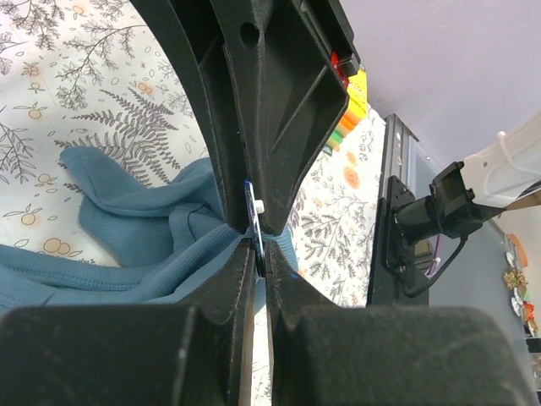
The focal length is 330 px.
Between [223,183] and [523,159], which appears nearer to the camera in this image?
[223,183]

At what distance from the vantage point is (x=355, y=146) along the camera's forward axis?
1.844ft

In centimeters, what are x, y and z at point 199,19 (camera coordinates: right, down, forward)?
(-2.7, -7.8, 13.7)

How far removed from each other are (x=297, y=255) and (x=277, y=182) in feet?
0.794

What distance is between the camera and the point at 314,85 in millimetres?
151

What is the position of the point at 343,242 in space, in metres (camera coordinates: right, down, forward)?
(0.106, 0.048, 0.440)

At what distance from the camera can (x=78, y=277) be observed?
0.221 meters

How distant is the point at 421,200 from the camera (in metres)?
0.506

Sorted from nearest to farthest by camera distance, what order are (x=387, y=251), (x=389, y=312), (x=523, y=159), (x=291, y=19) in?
(x=389, y=312)
(x=291, y=19)
(x=523, y=159)
(x=387, y=251)

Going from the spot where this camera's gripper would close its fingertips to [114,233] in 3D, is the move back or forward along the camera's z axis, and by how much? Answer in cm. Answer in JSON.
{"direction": "forward", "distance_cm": 10.4}

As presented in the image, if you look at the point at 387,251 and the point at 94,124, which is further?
the point at 387,251

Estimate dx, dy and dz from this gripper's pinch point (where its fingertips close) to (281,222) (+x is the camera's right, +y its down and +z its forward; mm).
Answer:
(9, -11, 0)

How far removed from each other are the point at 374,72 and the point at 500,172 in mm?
361

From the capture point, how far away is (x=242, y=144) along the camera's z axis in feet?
0.457

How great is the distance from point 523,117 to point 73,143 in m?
0.776

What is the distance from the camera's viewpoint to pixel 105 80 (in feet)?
1.017

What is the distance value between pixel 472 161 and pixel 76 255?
1.483 ft

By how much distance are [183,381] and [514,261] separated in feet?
3.497

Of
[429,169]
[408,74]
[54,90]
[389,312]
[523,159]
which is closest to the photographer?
[389,312]

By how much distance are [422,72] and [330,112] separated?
0.587 m

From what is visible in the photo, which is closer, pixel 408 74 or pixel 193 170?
pixel 193 170

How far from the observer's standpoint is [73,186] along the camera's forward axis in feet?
0.838

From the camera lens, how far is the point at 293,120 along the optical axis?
154 mm

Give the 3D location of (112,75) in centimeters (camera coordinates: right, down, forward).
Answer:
(-14.6, -12.6, 31.7)

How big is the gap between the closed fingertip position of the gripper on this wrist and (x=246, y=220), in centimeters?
1.4

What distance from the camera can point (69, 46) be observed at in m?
0.300

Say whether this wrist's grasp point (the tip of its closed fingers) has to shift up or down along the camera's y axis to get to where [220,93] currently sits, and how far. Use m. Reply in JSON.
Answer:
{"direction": "up", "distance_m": 0.067}
